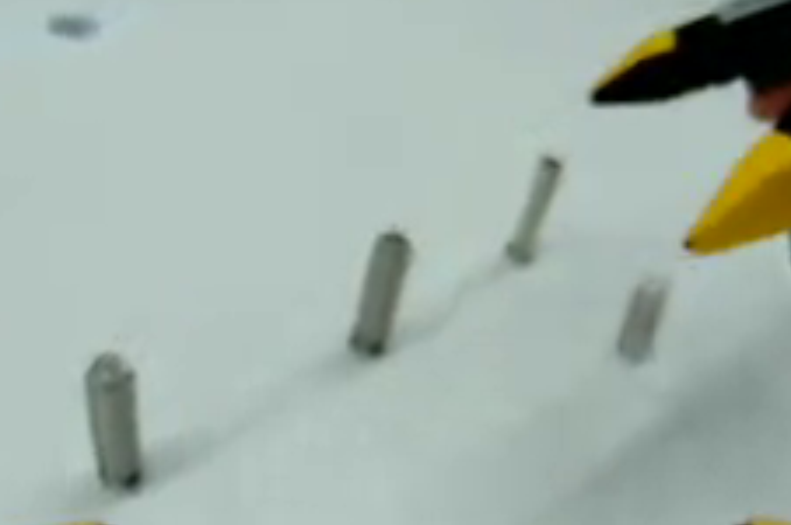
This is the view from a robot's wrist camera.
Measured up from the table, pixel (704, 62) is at 13cm.
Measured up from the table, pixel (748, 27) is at 15cm.
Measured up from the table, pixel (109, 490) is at 0cm.
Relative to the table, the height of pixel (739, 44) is 14cm.
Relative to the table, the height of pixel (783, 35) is 15cm.
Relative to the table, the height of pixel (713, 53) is 13cm.
